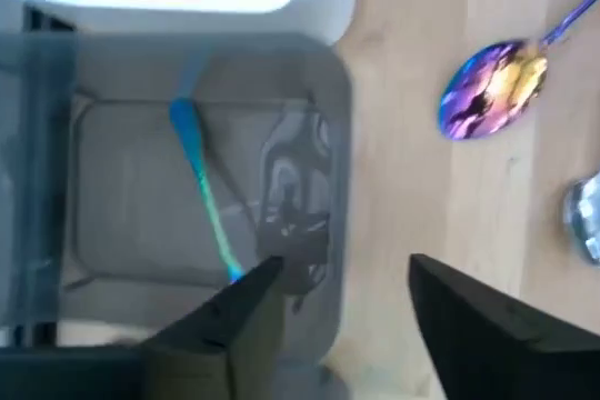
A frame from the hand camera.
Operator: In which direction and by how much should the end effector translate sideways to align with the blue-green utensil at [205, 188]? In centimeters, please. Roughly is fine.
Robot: 8 to the left
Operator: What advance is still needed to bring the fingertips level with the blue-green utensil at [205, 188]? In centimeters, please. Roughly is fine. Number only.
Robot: 13
